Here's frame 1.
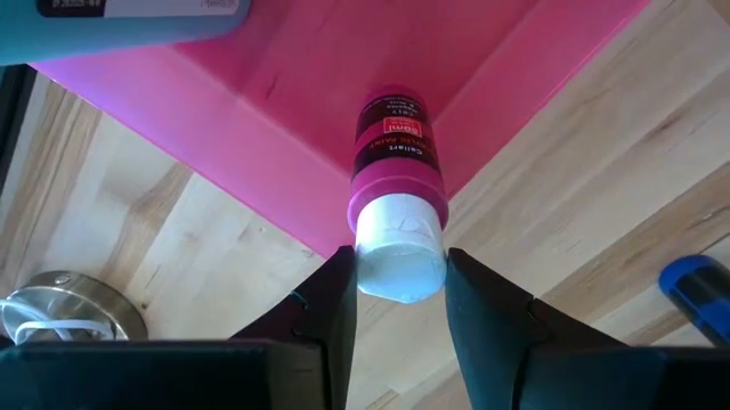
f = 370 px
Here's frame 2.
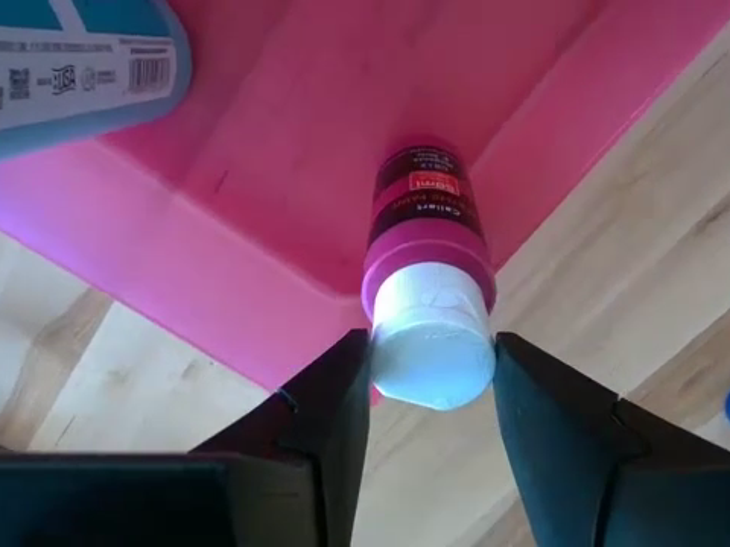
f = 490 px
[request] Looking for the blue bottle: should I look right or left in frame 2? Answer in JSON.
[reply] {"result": "left"}
